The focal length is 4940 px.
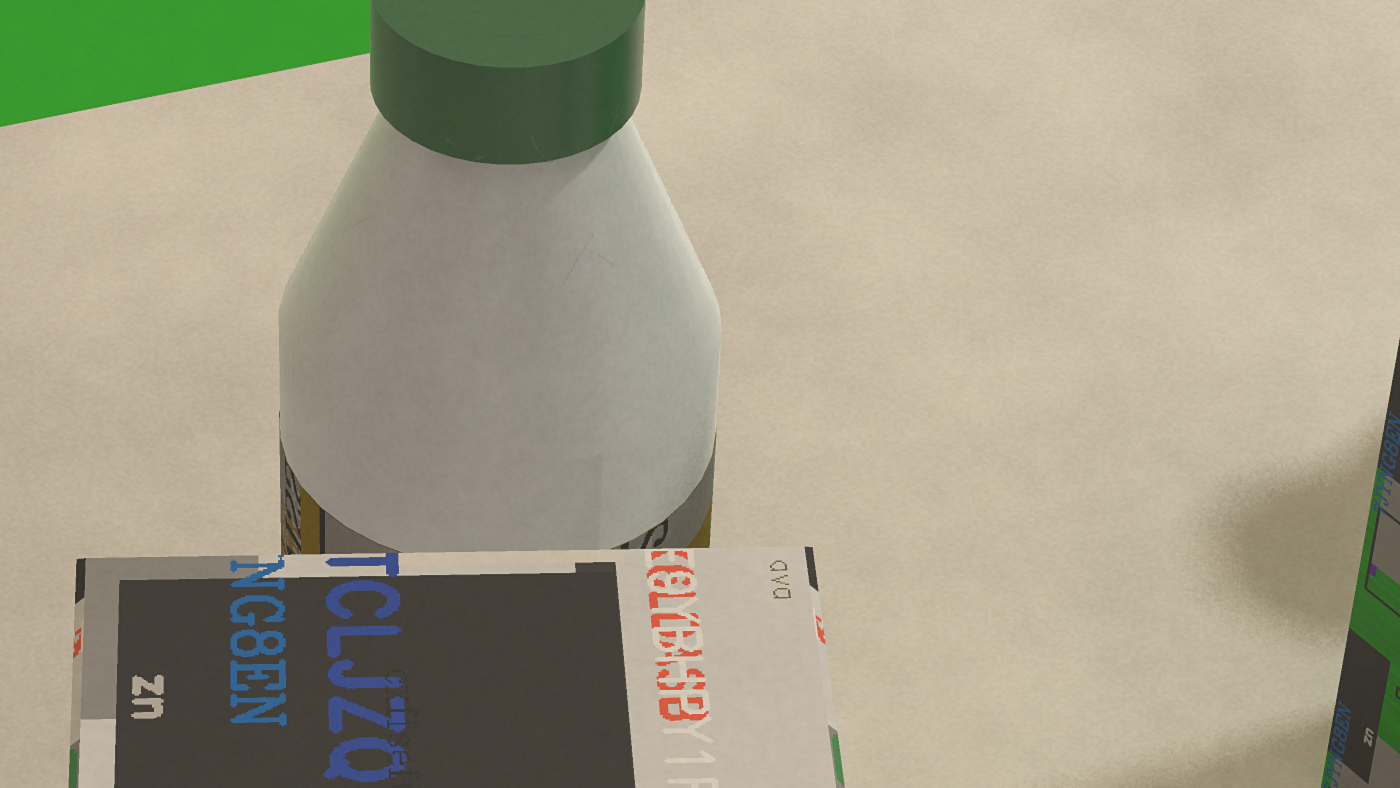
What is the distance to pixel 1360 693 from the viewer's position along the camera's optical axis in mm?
649

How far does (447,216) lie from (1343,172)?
0.267 m

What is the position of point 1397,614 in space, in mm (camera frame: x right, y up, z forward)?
(90, -28, 636)

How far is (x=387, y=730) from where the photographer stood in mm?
383

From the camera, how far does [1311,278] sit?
752 millimetres

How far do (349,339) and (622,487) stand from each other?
1.38 inches

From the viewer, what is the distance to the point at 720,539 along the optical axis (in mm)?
700

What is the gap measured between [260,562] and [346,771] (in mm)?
25

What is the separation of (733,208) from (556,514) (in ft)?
0.692

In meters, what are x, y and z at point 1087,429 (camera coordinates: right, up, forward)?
(0.057, -0.005, 0.722)

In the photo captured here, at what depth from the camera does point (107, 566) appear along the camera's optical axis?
39.6cm

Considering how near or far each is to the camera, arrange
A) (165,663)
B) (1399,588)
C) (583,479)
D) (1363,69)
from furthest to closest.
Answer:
(1363,69) → (1399,588) → (583,479) → (165,663)

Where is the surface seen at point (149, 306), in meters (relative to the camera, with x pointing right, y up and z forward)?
(-0.082, 0.013, 0.734)

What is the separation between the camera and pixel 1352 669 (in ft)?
2.127

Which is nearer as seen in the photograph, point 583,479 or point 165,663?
point 165,663

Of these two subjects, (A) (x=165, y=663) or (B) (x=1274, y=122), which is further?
(B) (x=1274, y=122)

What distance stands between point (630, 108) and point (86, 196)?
231mm

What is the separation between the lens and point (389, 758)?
14.99 inches

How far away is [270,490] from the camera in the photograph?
2.310ft

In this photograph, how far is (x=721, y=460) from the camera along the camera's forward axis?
713 millimetres

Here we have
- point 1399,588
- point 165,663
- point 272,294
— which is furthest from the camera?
point 272,294

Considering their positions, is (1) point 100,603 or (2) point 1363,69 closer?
(1) point 100,603
